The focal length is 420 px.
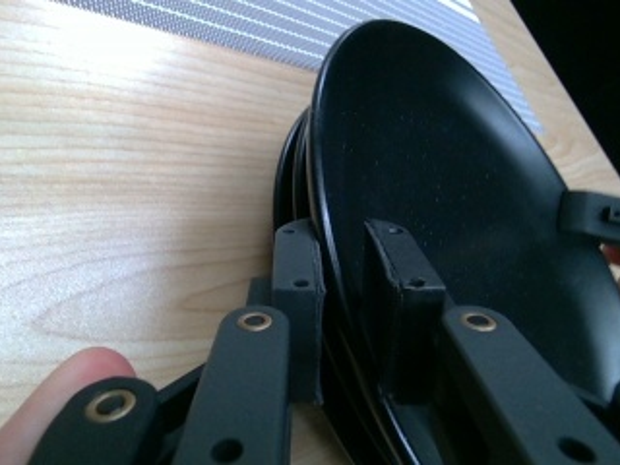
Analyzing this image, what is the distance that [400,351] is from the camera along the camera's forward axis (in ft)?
0.260

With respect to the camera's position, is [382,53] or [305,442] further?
[382,53]

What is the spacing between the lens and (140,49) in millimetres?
168

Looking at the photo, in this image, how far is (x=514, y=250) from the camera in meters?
0.216

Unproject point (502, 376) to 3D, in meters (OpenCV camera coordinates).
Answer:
(0.026, 0.020, 0.057)

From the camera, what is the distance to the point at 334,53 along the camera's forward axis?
0.485ft

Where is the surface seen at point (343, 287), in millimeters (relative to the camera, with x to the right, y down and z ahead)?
(7, 12, 92)

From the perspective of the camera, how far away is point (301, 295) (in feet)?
0.249

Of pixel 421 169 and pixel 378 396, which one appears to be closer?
pixel 378 396

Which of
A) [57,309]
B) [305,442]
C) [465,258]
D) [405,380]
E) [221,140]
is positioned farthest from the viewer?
[465,258]

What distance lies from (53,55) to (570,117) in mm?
572

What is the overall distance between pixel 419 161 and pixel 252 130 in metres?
0.080

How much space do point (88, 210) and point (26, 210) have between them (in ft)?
0.053

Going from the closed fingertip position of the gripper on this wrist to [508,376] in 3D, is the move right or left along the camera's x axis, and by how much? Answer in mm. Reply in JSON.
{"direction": "right", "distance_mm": 19}

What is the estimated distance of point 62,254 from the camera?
0.390 feet

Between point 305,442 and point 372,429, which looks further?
point 305,442

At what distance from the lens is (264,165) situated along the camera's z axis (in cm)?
18.2

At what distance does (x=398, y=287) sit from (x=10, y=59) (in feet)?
0.472

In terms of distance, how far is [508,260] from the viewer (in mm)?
211

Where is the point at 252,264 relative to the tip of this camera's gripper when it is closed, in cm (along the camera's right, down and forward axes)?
(-2.9, 0.4, 4.2)

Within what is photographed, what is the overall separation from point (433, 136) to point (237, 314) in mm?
170

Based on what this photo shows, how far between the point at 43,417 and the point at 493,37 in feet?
1.790

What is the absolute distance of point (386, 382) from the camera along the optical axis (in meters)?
0.083

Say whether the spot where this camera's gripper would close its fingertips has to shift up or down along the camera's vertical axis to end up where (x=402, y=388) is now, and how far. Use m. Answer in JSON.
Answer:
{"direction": "down", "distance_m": 0.023}

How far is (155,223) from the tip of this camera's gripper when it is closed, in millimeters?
65

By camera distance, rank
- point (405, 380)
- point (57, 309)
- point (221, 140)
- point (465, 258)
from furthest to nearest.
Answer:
point (465, 258) > point (221, 140) > point (57, 309) > point (405, 380)

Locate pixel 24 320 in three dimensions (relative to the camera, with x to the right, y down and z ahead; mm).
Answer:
(-74, 23, 106)
